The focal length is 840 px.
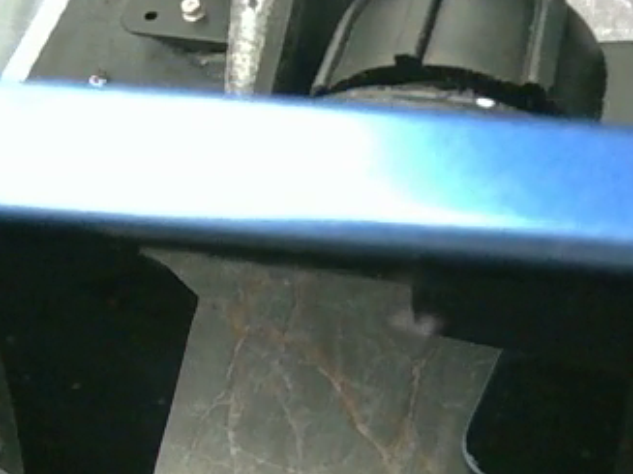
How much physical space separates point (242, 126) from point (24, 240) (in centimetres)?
1.4

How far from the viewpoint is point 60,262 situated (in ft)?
0.162

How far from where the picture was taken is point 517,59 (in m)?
0.072

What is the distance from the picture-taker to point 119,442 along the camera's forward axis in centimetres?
8.0

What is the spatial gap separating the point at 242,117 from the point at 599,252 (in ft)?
0.065

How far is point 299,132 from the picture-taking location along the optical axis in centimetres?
4.4

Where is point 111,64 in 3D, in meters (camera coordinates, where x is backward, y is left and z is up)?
(-0.384, 0.091, 0.076)

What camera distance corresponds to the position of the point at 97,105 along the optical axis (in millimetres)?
47

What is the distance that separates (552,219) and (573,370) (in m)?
0.018

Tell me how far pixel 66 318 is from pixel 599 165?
36 millimetres

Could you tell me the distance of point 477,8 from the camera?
0.074 meters

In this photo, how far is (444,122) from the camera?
4.2 centimetres

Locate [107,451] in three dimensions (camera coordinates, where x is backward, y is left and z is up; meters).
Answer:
(-0.082, 0.020, -0.021)

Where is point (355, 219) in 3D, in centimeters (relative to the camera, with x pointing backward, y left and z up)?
(-4.0, -0.2, 0.1)

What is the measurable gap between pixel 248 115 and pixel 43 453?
53 millimetres

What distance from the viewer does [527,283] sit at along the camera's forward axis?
0.140 ft

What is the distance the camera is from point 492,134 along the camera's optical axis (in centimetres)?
4.1
